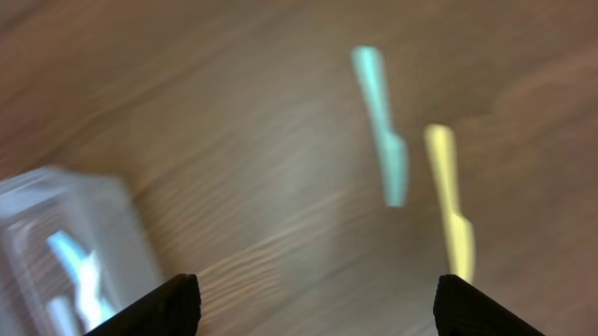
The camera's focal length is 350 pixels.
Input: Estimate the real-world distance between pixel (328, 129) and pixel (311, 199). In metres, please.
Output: 0.08
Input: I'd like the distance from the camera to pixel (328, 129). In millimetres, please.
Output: 376
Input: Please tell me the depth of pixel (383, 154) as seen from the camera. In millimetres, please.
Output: 368
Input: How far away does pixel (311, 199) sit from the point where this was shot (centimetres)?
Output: 38
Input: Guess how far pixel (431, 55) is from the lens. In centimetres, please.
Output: 36
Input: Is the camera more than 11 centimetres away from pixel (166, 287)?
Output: nope
